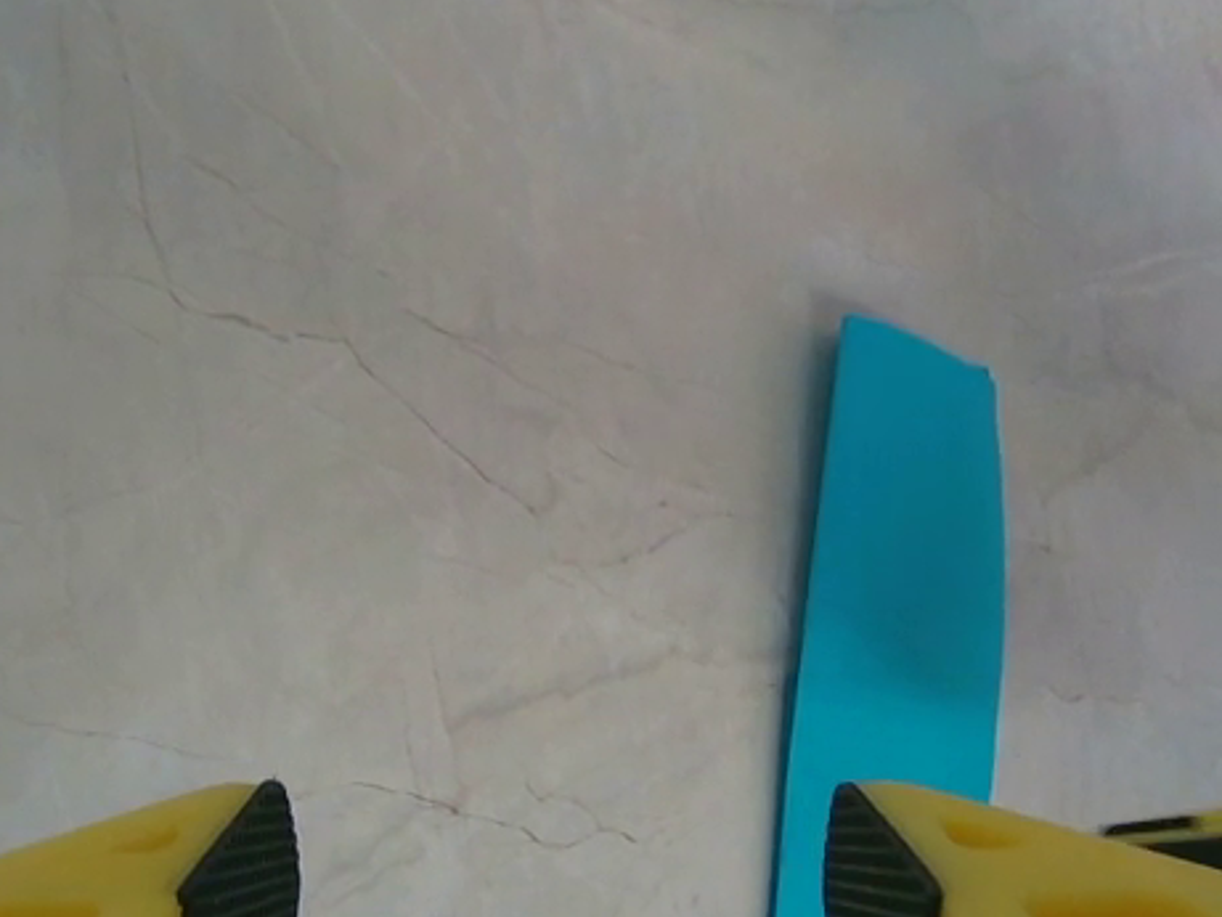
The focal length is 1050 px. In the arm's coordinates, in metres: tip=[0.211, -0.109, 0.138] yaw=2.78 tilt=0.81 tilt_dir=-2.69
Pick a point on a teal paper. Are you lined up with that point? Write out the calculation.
Teal paper: at (902, 640)
Going straight down, the gripper lands at: (163, 690)
Gap right in the picture ~ 0.212 m
Gap up in the picture ~ -0.002 m
Picture right, in the arm's axes = (cos(yaw), sin(yaw)) = (cos(2.78), sin(2.78)) = (-0.935, 0.354)
Picture up, in the arm's axes = (-sin(yaw), cos(yaw)) = (-0.354, -0.935)
Move = gap right * picture right + gap up * picture up = 0.212 * (-0.935, 0.354) + (-0.002) * (-0.354, -0.935) = (-0.198, 0.077) m
Goal = tip + move = (0.211, -0.109) + (-0.198, 0.077) = (0.013, -0.032) m
Length of the move = sqrt((-0.198)**2 + 0.077**2) = 0.212 m
Lined up (within 0.02 m)? 0.212 >= 0.02, so no
